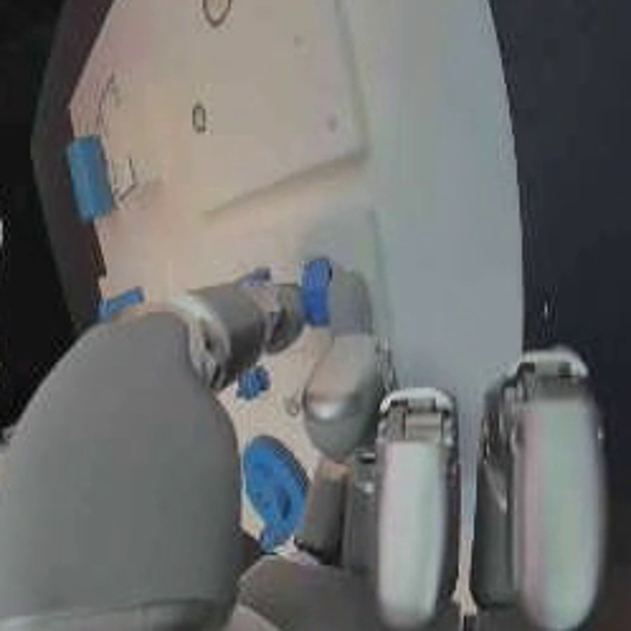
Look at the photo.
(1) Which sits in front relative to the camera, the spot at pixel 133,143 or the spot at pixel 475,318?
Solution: The spot at pixel 475,318.
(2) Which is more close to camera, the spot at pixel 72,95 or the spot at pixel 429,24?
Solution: The spot at pixel 429,24.
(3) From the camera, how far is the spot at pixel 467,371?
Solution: 12.2 cm.
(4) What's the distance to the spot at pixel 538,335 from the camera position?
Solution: 10.4 cm.
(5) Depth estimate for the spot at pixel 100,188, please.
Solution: 25.5 cm.
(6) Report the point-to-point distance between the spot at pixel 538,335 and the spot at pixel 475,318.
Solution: 2.3 cm.
